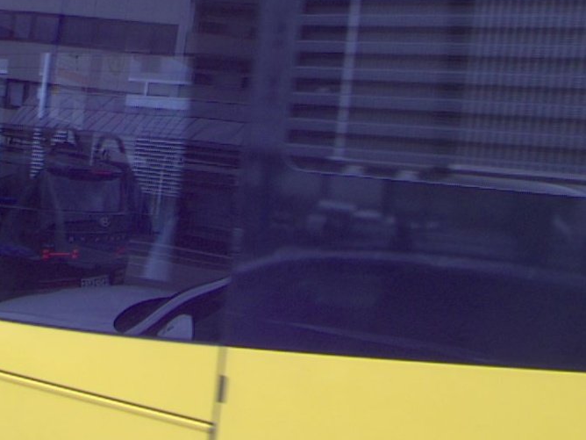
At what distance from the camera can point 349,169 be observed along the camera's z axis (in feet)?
6.85

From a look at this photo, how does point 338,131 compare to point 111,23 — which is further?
point 111,23

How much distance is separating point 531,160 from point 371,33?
1.61 ft

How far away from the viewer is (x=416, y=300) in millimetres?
1901

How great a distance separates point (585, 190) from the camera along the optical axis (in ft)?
6.22

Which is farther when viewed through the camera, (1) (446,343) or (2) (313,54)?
(2) (313,54)

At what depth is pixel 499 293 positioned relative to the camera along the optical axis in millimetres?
1817

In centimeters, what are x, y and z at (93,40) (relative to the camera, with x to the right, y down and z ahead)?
(-115, -99, 489)

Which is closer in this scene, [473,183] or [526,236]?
[526,236]

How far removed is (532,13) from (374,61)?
35 cm

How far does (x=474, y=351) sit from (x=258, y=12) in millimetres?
875

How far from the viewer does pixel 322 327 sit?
1931 mm

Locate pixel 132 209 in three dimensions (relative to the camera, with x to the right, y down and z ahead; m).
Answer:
(-0.89, -0.06, 4.72)

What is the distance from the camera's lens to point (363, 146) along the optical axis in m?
2.06

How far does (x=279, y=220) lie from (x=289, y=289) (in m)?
0.16

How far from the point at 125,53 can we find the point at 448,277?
3.43m

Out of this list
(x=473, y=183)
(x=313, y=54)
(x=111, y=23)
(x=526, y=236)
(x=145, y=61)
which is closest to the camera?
(x=526, y=236)

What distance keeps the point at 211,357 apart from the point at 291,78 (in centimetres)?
203

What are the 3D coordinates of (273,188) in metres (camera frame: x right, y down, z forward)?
(-0.05, -0.07, 1.98)

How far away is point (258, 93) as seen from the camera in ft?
6.46

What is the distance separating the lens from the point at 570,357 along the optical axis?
1833 mm

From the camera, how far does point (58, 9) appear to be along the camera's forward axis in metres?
4.65

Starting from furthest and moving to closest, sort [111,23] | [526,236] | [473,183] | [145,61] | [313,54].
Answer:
[145,61], [111,23], [313,54], [473,183], [526,236]
